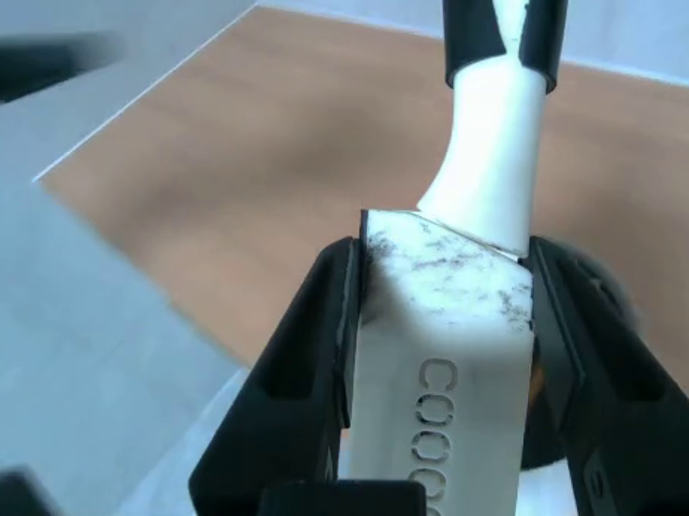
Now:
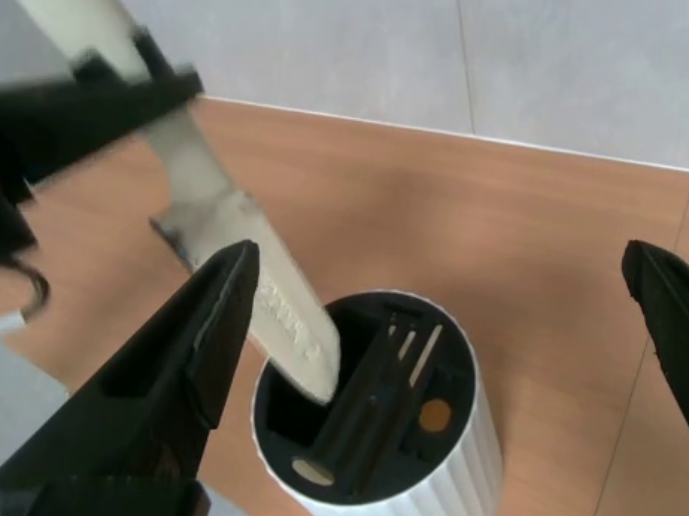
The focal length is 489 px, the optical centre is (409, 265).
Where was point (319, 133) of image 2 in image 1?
[431, 51]
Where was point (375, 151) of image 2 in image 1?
hidden
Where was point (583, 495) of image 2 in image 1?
out of view
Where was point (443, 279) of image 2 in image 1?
[566, 222]
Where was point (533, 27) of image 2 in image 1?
out of view
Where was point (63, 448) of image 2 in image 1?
on the gripper
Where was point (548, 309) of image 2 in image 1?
out of view
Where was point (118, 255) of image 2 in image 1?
[222, 168]
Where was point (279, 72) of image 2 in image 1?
out of view
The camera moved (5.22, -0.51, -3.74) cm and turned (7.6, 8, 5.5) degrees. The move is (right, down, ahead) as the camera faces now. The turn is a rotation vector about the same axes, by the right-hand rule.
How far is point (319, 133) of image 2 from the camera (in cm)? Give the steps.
Match in image 1: (431, 51)
Lens distortion: small
With the camera's turn undone = (431, 51) rotated by (-7.6, -8, -5.5) degrees = (346, 126)
Shift in x = 346 - 319 = 27 px
Pixels from centre = 346 - 409 = -63 px
Depth = (focal length * move right - pixels from centre * move ahead) / shift = (489 * 5.22 - (-63) * (-3.74)) / 27 = (2552.58 - 235.62) / 27 = 2316.96 / 27 = 85.8 cm
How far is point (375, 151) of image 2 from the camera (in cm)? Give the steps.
Match in image 1: hidden, so can't triangulate
Depth by eye ~ 78.9 cm
